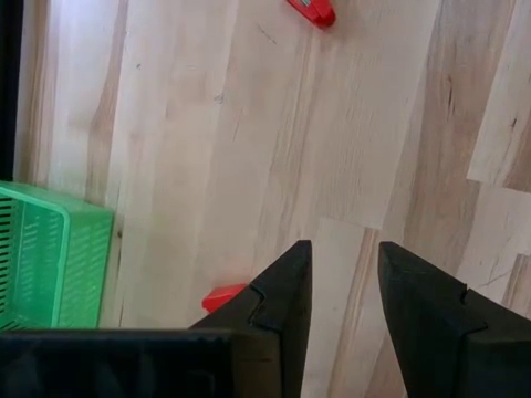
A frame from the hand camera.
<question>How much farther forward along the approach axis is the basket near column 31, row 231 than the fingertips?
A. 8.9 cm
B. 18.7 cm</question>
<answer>B</answer>
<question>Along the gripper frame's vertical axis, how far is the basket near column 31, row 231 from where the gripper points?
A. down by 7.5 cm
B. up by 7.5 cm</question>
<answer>A</answer>
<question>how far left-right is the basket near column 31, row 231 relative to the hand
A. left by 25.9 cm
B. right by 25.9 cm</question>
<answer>A</answer>
